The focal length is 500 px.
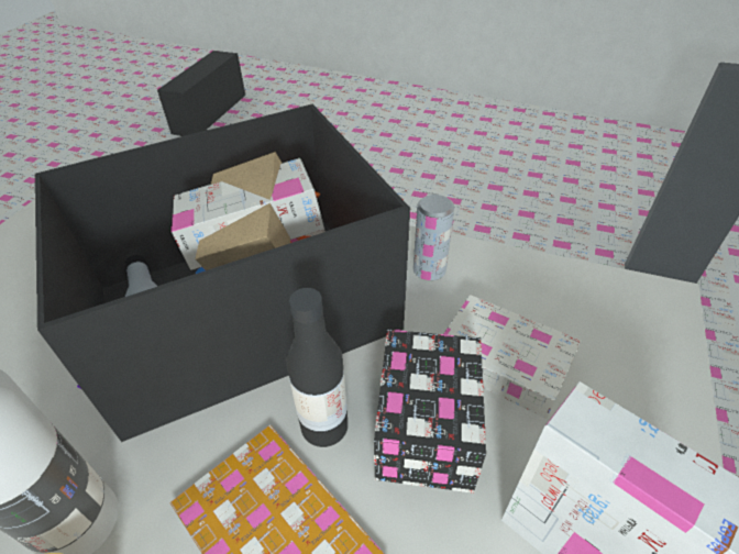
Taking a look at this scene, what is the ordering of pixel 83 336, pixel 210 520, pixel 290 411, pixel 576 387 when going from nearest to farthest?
pixel 576 387, pixel 83 336, pixel 210 520, pixel 290 411

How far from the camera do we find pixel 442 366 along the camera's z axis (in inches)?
22.57

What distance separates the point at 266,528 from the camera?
528 mm

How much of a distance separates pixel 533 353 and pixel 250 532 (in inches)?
15.61

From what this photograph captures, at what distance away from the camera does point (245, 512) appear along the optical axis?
0.54 m

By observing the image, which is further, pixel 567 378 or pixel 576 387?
pixel 567 378

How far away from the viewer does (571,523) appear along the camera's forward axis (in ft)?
1.49

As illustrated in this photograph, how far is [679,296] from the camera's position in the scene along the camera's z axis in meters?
0.78

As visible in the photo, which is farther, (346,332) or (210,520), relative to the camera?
(346,332)

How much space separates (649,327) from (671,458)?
395 mm

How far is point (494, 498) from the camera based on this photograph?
564 millimetres

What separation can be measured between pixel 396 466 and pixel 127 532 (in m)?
0.30

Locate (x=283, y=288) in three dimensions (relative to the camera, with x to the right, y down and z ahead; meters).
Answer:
(-0.099, 0.014, 0.569)

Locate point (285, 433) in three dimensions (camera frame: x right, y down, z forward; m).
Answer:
(-0.104, 0.195, 0.619)

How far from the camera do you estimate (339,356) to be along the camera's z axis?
52.3 centimetres

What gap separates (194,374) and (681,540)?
49.0 centimetres

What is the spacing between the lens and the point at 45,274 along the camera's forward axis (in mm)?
520
